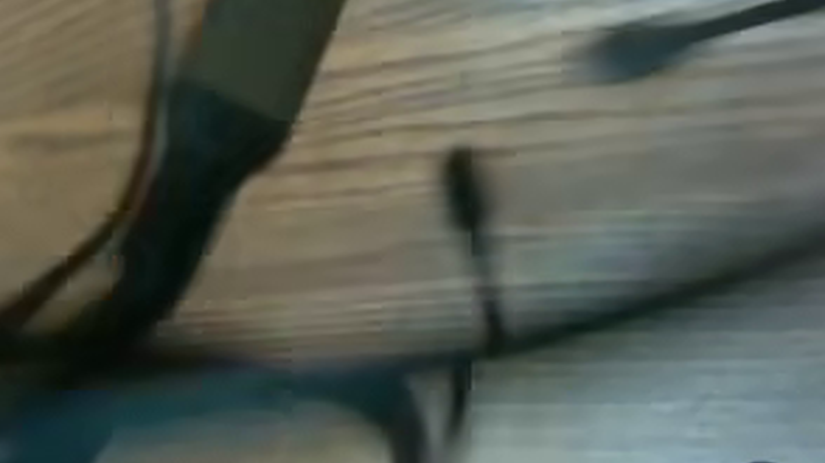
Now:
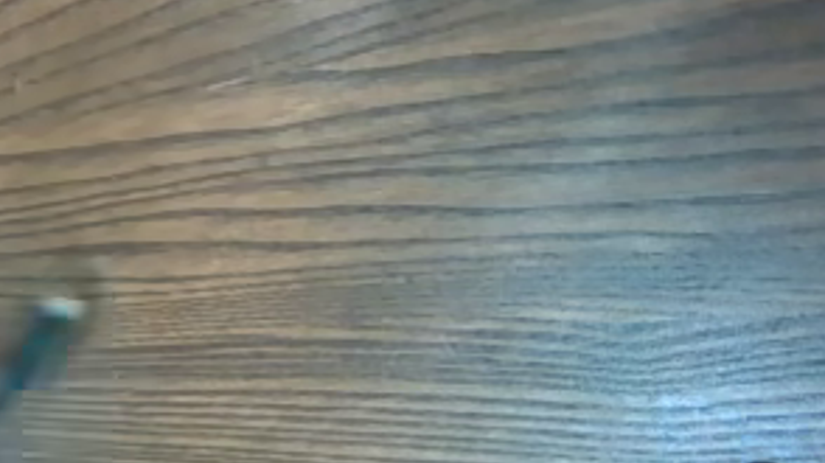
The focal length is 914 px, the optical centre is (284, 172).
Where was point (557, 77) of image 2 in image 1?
[716, 0]
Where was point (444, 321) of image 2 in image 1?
[609, 211]
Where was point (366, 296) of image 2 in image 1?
[541, 193]
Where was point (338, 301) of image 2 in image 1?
[515, 200]
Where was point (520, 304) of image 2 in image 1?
[675, 191]
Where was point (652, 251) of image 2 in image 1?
[787, 137]
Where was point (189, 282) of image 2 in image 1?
[381, 192]
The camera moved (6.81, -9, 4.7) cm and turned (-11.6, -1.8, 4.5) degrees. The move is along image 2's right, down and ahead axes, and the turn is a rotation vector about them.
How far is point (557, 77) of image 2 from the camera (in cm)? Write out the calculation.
Match in image 1: (716, 0)
Lens distortion: small
With the camera's turn undone = (716, 0) rotated by (11.6, 1.8, -4.5) degrees = (758, -245)
Shift in y = -245 - 77 = -322 px
Pixels from centre = -245 - 172 = -417 px
Depth = (focal length × move down - pixels from centre × move ahead) / shift = (914 × (-9) - (-417) × 4.7) / (-322) = (-8226 - (-1959.9)) / (-322) = -6266.1 / (-322) = 19.5 cm
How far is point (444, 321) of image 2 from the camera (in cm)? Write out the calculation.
Match in image 1: (609, 211)
Lens distortion: small
With the camera's turn undone = (609, 211) rotated by (11.6, 1.8, -4.5) degrees = (642, -4)
Shift in y = -4 - 321 = -325 px
Pixels from centre = -4 - 172 = -176 px
Depth = (focal length × move down - pixels from centre × move ahead) / shift = (914 × (-9) - (-176) × 4.7) / (-325) = (-8226 - (-827.2)) / (-325) = -7398.8 / (-325) = 22.8 cm
